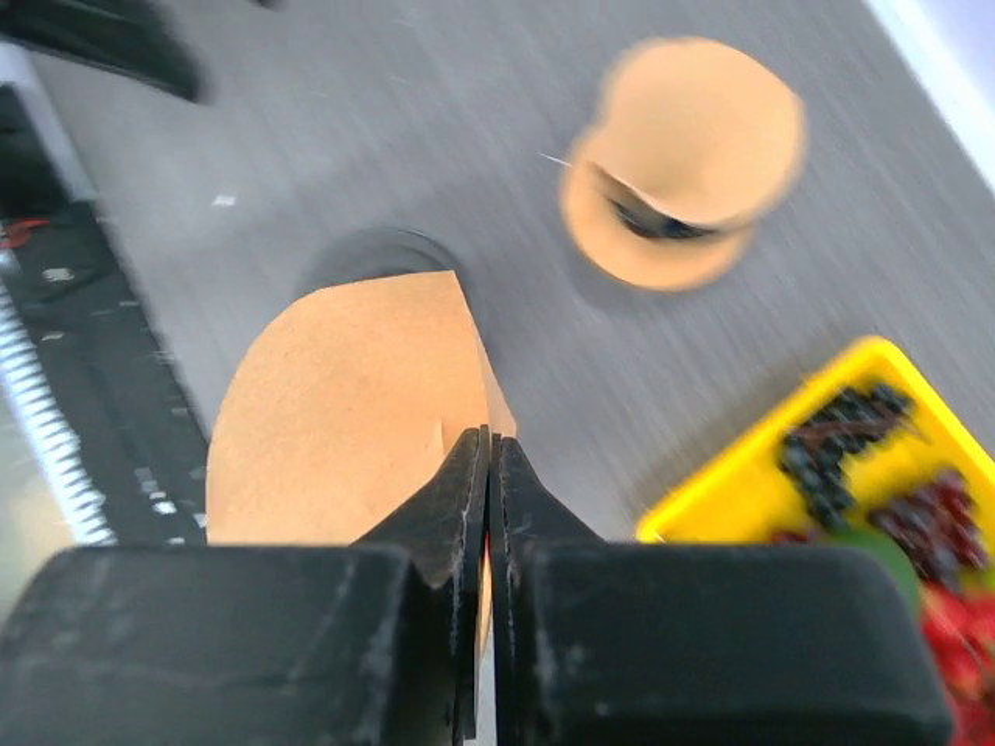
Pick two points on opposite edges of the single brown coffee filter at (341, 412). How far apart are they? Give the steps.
Real span ≈ 7.9 cm
Endpoints: (209, 465), (485, 356)
Span in pixels = √((485 - 209)² + (465 - 356)²) = 297 px
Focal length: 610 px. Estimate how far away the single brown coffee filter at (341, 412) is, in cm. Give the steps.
Distance from the camera = focal length × real span / span in pixels = 610 × 7.9 / 297 = 16.2 cm
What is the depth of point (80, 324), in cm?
51.7
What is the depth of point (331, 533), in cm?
15.0
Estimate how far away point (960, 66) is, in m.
0.541
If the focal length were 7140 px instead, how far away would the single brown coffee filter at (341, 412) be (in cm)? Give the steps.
Distance from the camera = focal length × real span / span in pixels = 7140 × 7.9 / 297 = 189.9 cm
